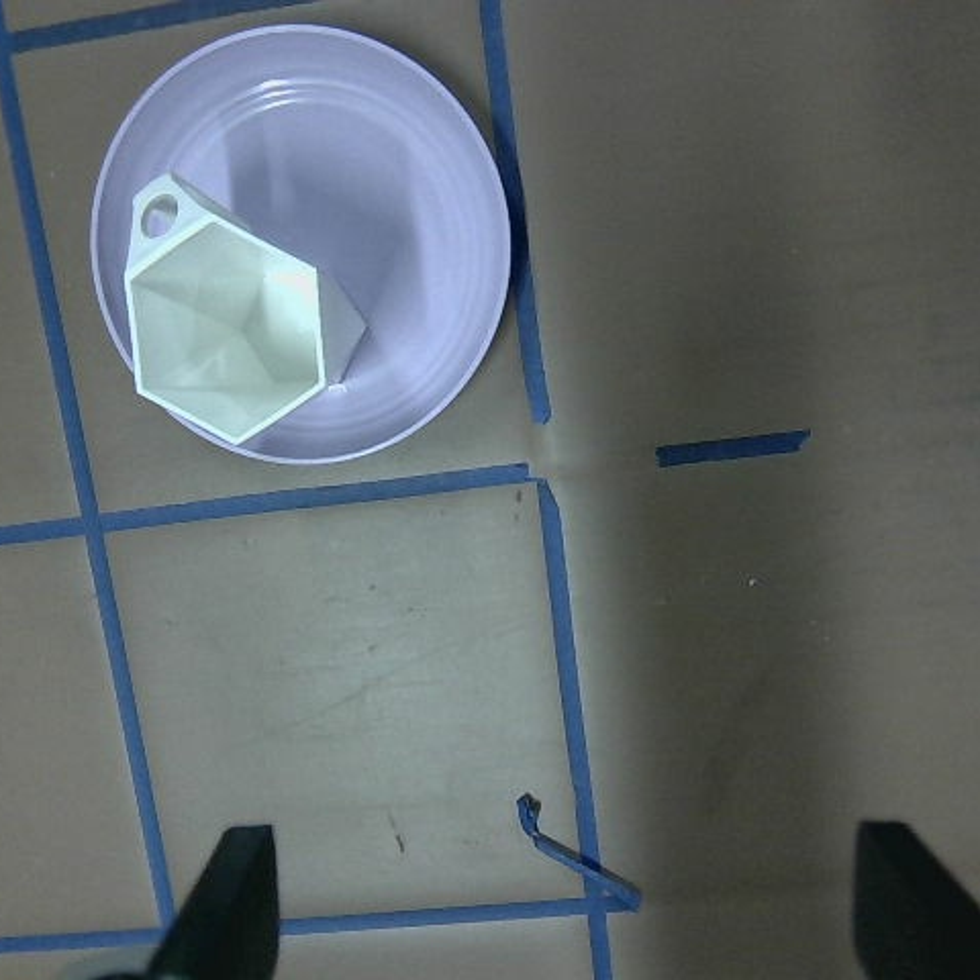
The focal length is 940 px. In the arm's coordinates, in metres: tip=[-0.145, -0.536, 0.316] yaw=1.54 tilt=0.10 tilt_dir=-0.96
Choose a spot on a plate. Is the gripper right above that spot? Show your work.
Plate: pixel (429, 246)
Where the gripper would land: (573, 502)
Error right in the picture ~ -0.069 m
Error up in the picture ~ 0.126 m
Picture right, in the arm's axes = (cos(yaw), sin(yaw)) = (cos(1.54), sin(1.54)) = (0.031, 1.000)
Picture up, in the arm's axes = (-sin(yaw), cos(yaw)) = (-1.000, 0.031)
Move = error right * picture right + error up * picture up = -0.069 * (0.031, 1.000) + 0.126 * (-1.000, 0.031) = (-0.128, -0.065) m
Goal = tip + move = (-0.145, -0.536) + (-0.128, -0.065) = (-0.273, -0.601) m
Distance to move = sqrt((-0.128)**2 + (-0.065)**2) = 0.144 m
Lined up (within 0.02 m)? 0.144 >= 0.02, so no
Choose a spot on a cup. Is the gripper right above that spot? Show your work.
Cup: pixel (229, 339)
Where the gripper would land: (573, 502)
Error right in the picture ~ -0.163 m
Error up in the picture ~ 0.082 m
Picture right, in the arm's axes = (cos(yaw), sin(yaw)) = (cos(1.54), sin(1.54)) = (0.031, 1.000)
Picture up, in the arm's axes = (-sin(yaw), cos(yaw)) = (-1.000, 0.031)
Move = error right * picture right + error up * picture up = -0.163 * (0.031, 1.000) + 0.082 * (-1.000, 0.031) = (-0.087, -0.160) m
Goal = tip + move = (-0.145, -0.536) + (-0.087, -0.160) = (-0.232, -0.696) m
Distance to move = sqrt((-0.087)**2 + (-0.160)**2) = 0.182 m
Lined up (within 0.02 m)? 0.182 >= 0.02, so no
